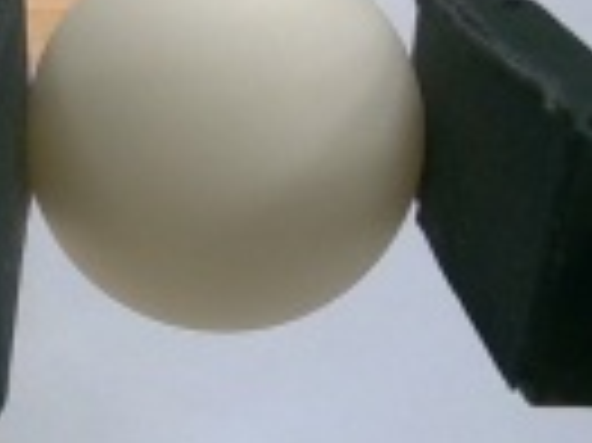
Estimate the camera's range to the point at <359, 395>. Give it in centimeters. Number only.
34.6
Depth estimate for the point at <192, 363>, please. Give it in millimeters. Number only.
340
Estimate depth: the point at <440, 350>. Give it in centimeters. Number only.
36.7
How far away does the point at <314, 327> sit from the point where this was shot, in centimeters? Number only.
36.3
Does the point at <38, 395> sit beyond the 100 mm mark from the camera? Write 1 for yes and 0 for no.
1
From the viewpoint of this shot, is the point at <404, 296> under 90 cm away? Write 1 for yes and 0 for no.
1
